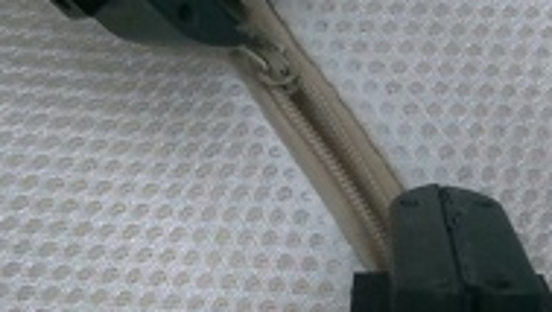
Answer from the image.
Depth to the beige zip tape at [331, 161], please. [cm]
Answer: 11.7 cm
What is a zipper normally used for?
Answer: It is used to open and close an opening in fabric, such as on a bag or garment.
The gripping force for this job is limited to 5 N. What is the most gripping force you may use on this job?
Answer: 5 N
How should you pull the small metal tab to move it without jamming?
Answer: Gently, along the track
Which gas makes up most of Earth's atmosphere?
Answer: Nitrogen
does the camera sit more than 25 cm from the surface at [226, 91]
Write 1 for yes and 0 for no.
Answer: 0
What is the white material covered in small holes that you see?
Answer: Mesh fabric
